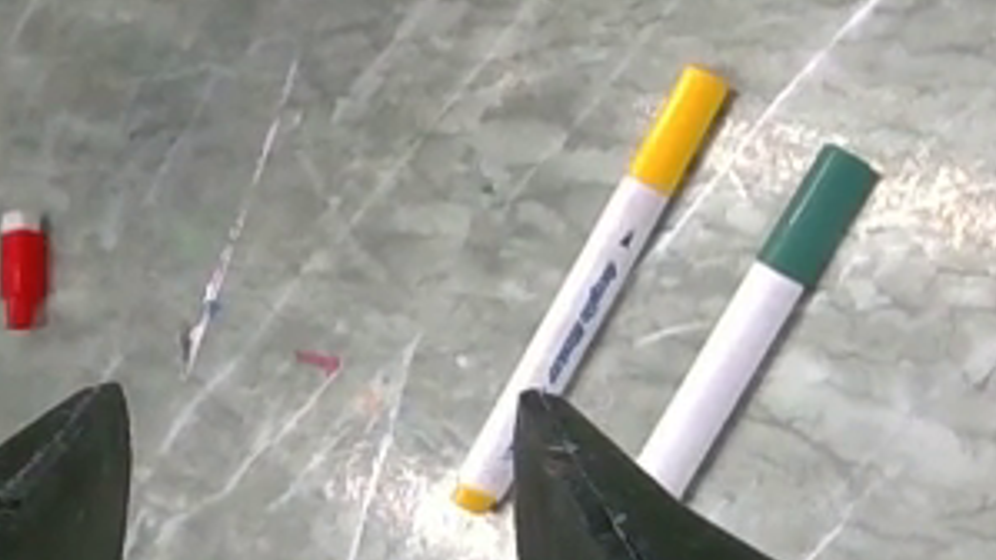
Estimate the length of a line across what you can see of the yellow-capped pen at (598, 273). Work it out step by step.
Real span ≈ 12.2 cm
Edge pixels: (465, 509), (712, 74)
Span in the image = √((712 − 465)² + (509 − 74)²) = 500 px
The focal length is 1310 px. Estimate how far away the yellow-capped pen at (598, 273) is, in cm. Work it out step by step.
Depth = focal length × real span / span in the image = 1310 × 12.2 / 500 = 32.0 cm
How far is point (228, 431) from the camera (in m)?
0.392
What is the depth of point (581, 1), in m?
0.344
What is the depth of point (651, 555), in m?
0.094
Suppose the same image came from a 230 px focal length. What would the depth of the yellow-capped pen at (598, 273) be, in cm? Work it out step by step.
Depth = focal length × real span / span in the image = 230 × 12.2 / 500 = 5.6 cm
